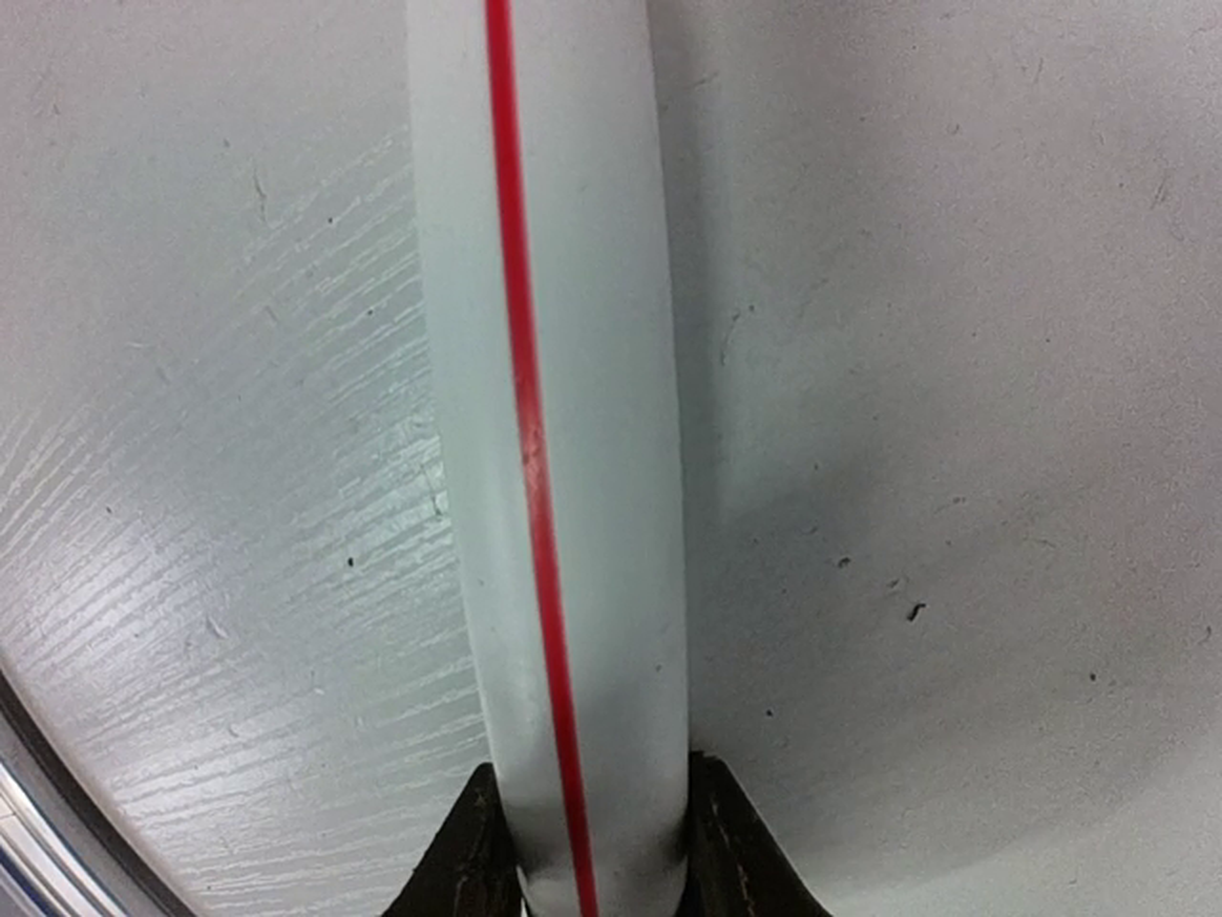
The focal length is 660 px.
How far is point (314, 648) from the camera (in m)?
0.098
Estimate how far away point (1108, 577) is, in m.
0.079
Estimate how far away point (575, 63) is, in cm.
6.0
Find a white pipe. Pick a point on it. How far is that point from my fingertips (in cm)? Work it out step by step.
Where the fingertips would meet: at (611, 788), depth ≈ 9.4 cm
White pipe: at (566, 514), depth ≈ 7.0 cm
Forward = object depth - fingertip depth = 7.0 - 9.4 = -2.4 cm
Right of the fingertips ≈ -0.6 cm
Down from the fingertips ≈ -4.5 cm
Straight-line distance = √(forward² + right² + down²) = √((-2.4)² + (-0.6)² + (-4.5)²) = 5.1 cm
